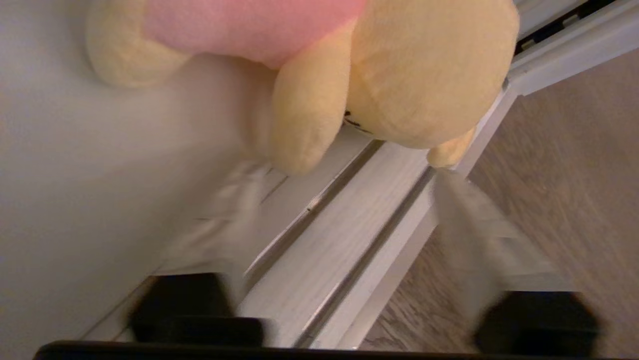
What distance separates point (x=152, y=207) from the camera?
12.5 cm.
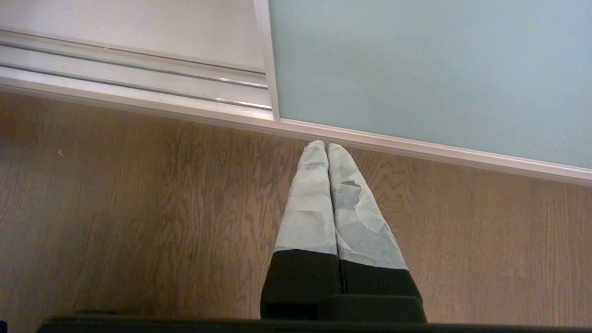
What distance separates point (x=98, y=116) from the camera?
60.5 cm.
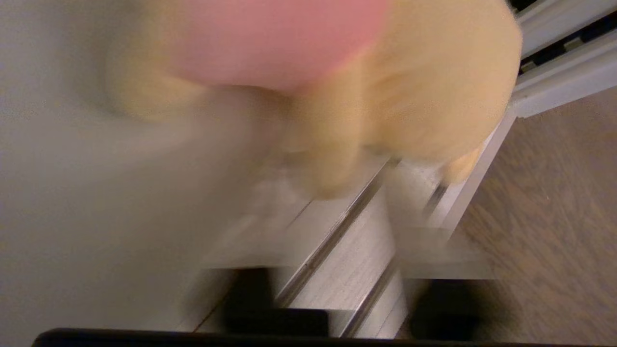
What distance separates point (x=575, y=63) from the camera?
20.7 cm.
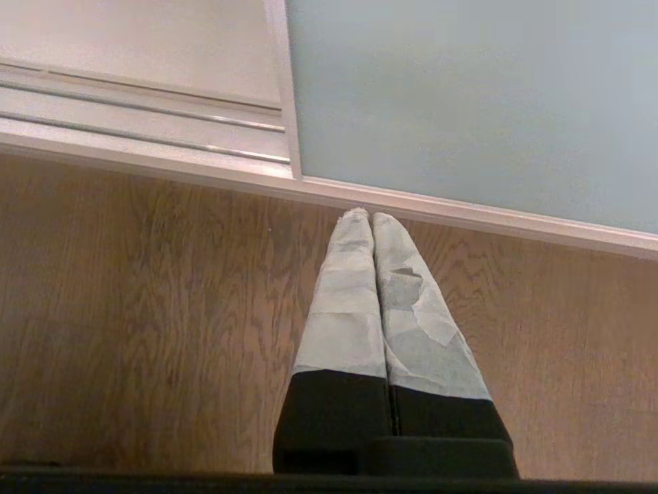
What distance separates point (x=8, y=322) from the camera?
57.8 cm.
